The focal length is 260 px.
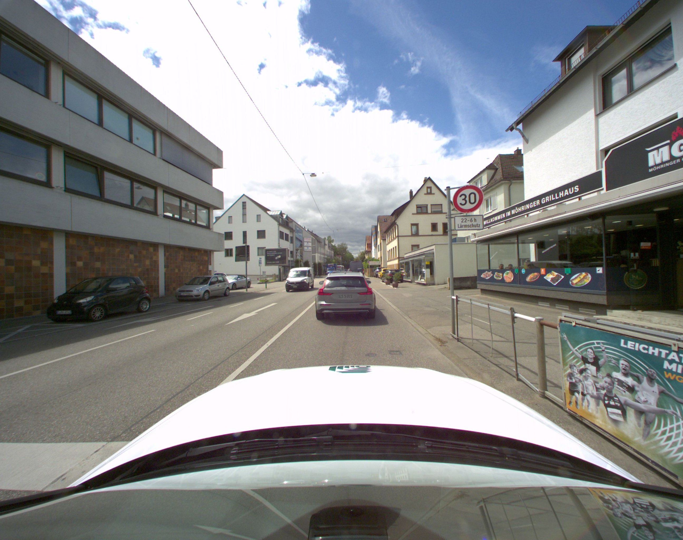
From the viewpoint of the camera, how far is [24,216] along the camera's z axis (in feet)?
31.2

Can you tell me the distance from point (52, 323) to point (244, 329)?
7.61m

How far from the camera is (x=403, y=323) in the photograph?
7285mm

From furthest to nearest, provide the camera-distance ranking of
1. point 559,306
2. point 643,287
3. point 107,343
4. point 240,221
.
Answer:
point 240,221
point 559,306
point 643,287
point 107,343

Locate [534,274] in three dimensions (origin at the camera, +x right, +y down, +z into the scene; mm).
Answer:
(6566, 222, 8901)

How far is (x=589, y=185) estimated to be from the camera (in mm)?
6820

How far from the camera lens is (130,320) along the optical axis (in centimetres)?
917

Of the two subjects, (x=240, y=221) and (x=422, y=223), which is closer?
(x=422, y=223)

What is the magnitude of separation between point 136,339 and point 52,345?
1.89 meters

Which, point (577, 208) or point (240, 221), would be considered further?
point (240, 221)

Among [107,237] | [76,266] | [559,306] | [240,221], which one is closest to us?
[559,306]

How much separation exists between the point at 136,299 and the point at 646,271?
54.6 ft

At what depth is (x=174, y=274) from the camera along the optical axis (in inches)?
684

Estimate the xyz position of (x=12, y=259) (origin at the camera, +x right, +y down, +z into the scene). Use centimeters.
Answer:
(-1252, -34, 957)

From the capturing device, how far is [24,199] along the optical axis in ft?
31.2

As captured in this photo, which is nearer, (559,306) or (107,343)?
(107,343)

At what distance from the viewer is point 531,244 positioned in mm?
13204

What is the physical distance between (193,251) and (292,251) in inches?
1541

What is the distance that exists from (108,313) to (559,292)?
15.3 metres

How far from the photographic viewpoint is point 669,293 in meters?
6.22

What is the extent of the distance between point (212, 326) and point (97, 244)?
10275mm

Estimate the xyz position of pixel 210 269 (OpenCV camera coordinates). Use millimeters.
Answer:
(-11280, 77, 21300)

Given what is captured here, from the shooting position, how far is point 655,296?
6.26m
